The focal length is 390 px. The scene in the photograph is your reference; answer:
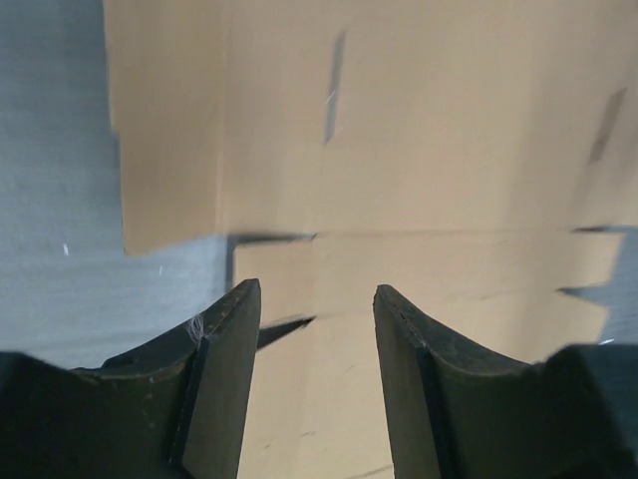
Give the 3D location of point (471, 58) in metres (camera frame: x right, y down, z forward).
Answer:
(0.103, -0.125, 0.264)

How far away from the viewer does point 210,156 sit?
223 mm

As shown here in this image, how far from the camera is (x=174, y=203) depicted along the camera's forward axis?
22.4 centimetres

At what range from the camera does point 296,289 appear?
0.898 feet

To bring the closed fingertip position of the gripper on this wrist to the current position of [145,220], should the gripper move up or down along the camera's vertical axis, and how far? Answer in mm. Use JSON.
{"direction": "up", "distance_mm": 29}

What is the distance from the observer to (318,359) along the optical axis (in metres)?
0.30

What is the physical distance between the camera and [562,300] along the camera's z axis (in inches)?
15.72

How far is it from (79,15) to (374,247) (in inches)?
8.49

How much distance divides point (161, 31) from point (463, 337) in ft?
0.65

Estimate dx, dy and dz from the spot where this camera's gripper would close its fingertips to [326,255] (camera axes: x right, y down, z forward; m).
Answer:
(0.007, -0.007, 0.123)

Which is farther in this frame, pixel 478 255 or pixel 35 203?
pixel 478 255

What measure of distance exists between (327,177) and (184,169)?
0.288ft

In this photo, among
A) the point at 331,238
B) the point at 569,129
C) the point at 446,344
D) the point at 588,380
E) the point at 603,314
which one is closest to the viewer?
the point at 588,380

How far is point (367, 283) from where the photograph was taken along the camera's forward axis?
11.60 inches

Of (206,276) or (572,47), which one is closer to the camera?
(206,276)

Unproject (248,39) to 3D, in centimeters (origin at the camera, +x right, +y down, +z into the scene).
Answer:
(-3.8, -10.9, 21.0)

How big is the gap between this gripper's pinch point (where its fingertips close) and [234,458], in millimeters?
64

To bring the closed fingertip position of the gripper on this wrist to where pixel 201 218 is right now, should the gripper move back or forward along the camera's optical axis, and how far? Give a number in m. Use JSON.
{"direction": "forward", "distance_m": 0.083}

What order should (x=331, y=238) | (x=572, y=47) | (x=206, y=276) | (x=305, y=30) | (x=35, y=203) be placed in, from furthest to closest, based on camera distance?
1. (x=572, y=47)
2. (x=331, y=238)
3. (x=206, y=276)
4. (x=305, y=30)
5. (x=35, y=203)

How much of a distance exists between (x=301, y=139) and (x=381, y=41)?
0.08 metres

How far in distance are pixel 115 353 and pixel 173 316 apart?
0.04 m

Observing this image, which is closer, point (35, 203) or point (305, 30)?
point (35, 203)

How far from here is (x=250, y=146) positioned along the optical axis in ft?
0.75

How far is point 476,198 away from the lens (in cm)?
30.7

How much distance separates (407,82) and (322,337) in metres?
0.19

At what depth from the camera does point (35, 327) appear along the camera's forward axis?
0.22 m

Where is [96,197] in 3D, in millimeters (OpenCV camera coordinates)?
(-119, -24, 207)
